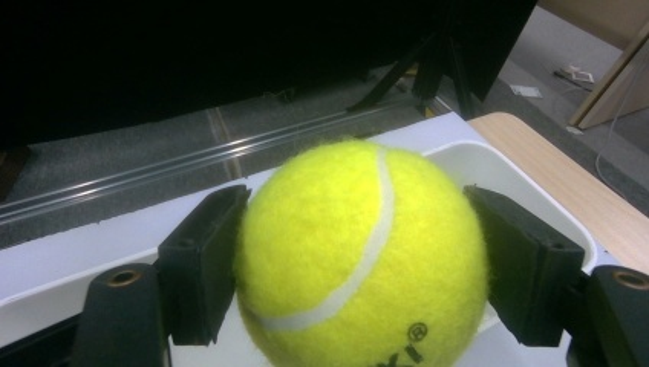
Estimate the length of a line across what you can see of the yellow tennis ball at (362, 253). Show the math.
True span: about 6.0 cm
Edge pixels: (238, 253), (485, 253)
Apparent span = 485 - 238 = 247 px
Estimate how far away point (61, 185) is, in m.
1.091
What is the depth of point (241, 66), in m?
1.196
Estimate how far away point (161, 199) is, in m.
1.091
